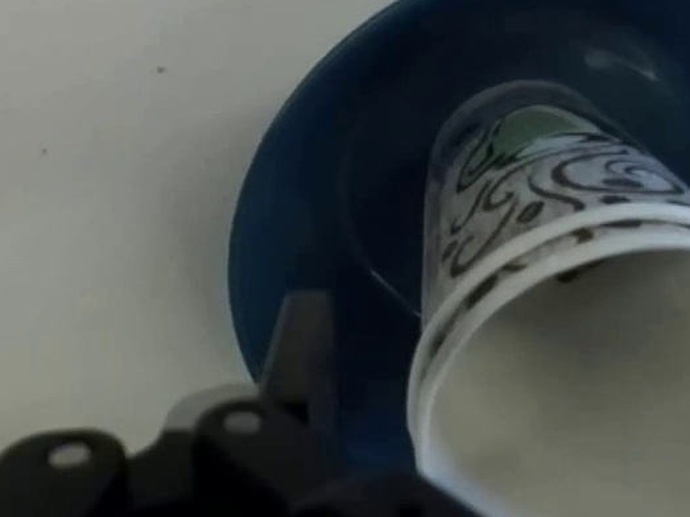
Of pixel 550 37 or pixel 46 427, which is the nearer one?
pixel 550 37

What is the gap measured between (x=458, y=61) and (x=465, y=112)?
1.6 cm

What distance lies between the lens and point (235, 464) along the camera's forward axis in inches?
4.31

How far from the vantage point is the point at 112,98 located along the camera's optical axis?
0.972 feet

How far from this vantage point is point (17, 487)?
106 millimetres

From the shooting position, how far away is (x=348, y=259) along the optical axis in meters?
0.312

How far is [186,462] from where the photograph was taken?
0.117m

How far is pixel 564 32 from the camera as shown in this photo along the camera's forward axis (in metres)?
0.281

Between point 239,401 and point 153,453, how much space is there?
1.2 centimetres

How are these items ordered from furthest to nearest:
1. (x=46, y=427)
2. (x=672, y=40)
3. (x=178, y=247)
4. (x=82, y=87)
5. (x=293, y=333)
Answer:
1. (x=46, y=427)
2. (x=178, y=247)
3. (x=82, y=87)
4. (x=672, y=40)
5. (x=293, y=333)

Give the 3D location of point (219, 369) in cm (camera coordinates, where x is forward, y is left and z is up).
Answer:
(35.1, 4.4, -3.9)

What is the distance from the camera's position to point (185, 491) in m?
0.115

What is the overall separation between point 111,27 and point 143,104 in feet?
0.083

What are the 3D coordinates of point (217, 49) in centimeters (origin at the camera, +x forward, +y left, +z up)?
(28.9, 3.8, 6.2)

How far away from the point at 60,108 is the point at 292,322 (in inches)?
7.15

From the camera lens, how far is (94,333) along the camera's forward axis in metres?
0.341

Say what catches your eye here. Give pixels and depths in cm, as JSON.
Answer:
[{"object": "cups", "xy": [564, 180], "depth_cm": 20.5}]

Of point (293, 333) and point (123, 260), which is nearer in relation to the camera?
point (293, 333)
